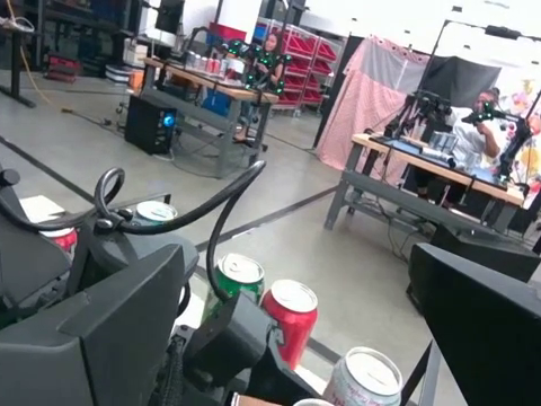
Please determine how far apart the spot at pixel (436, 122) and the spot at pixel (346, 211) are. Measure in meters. 1.16
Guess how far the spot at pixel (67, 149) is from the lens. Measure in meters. 3.17
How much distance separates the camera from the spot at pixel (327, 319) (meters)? 2.04
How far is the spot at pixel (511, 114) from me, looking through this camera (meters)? 2.76
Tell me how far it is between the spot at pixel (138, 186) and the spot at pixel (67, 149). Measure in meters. 0.83
